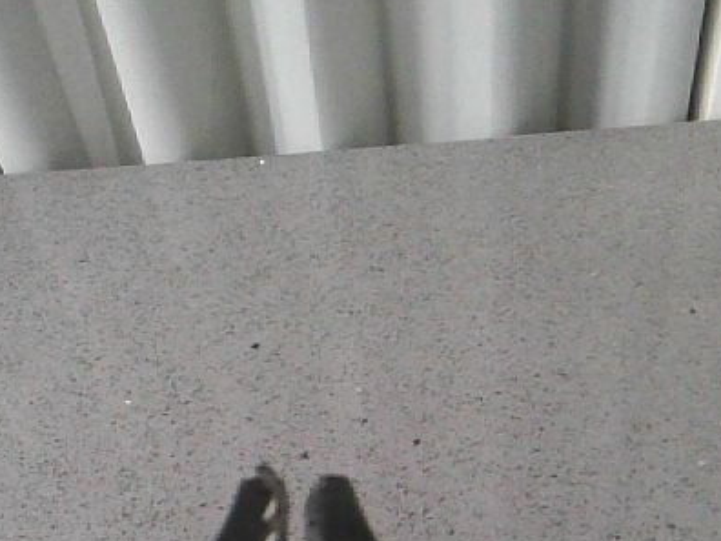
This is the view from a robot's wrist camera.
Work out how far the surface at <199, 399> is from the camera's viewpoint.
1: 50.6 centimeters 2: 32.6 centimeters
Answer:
1
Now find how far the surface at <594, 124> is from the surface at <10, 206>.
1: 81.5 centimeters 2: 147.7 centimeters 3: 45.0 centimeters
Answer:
3
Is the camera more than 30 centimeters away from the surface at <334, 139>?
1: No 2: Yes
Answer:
2
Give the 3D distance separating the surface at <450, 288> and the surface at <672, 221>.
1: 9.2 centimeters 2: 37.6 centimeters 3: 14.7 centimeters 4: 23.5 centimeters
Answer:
3
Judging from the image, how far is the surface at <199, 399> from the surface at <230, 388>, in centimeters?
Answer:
1.9 centimeters
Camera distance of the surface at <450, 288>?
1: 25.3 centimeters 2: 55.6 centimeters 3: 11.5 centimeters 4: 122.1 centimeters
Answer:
2
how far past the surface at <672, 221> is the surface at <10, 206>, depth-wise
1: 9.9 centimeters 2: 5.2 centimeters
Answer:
1
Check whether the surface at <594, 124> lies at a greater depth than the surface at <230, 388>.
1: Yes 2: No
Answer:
1
